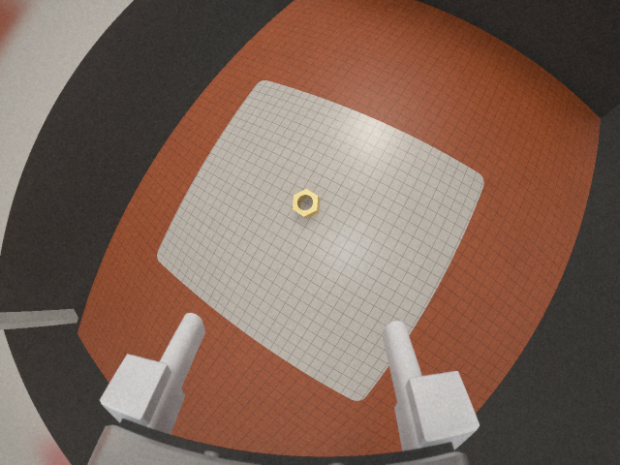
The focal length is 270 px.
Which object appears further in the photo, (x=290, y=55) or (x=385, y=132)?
(x=290, y=55)

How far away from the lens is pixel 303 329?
33.4cm

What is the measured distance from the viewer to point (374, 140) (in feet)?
1.140

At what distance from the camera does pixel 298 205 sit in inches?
13.68

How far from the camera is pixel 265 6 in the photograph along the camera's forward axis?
5.139ft

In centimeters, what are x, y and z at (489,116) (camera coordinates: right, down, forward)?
(27.6, -17.8, 31.7)

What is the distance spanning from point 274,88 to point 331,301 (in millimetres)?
342

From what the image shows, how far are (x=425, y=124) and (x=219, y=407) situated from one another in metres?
0.532

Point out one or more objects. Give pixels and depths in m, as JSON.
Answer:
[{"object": "nut", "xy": [300, 199], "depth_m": 0.348}]

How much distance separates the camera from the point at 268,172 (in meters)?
0.373

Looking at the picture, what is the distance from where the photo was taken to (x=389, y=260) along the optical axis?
32.4 centimetres

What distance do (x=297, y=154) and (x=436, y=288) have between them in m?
0.261

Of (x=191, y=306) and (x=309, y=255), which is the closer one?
(x=309, y=255)

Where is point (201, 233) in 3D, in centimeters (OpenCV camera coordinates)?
(-16.4, 0.2, 38.3)

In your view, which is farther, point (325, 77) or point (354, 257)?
point (325, 77)

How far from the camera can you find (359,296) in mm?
325

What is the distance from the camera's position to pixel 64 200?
5.850 ft

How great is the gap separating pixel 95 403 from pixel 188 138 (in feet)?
8.438
